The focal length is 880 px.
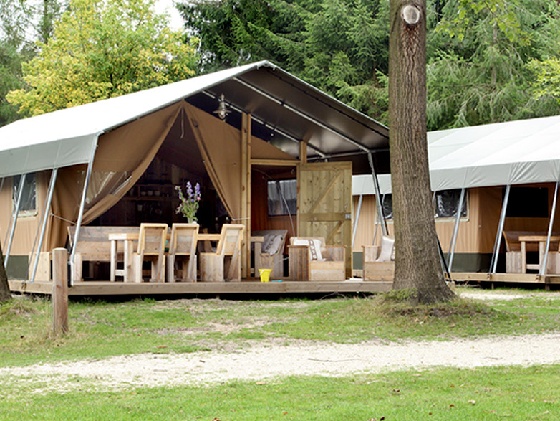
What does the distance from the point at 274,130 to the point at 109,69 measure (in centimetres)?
1629

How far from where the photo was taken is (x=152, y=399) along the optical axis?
5.47 meters

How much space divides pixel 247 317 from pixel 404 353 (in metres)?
3.03

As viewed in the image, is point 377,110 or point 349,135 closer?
point 349,135

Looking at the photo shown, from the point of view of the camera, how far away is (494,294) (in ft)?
48.5

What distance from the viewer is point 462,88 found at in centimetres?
2904

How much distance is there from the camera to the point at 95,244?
12.4m

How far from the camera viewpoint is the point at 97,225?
16.6 metres

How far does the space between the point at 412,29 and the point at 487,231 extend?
8.01 m

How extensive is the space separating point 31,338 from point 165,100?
16.7 ft

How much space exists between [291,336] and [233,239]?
415 centimetres

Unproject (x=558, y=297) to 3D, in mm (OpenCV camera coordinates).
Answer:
(4231, 1326, 13614)

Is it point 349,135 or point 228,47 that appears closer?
point 349,135

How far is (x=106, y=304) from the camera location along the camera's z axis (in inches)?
458

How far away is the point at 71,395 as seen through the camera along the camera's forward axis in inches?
221

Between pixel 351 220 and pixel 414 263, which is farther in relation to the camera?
pixel 351 220

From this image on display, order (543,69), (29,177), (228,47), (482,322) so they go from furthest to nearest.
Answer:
1. (228,47)
2. (543,69)
3. (29,177)
4. (482,322)

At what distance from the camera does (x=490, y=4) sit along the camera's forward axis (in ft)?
41.3

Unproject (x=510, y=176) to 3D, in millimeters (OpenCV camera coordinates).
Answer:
(4139, -607, 16078)

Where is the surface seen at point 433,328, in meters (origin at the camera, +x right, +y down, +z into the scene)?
(1.62, 1.25, 9.42)

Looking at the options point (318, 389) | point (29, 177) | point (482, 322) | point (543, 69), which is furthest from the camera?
point (543, 69)

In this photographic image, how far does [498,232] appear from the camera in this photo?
16.2 m

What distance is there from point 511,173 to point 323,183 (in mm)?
3647
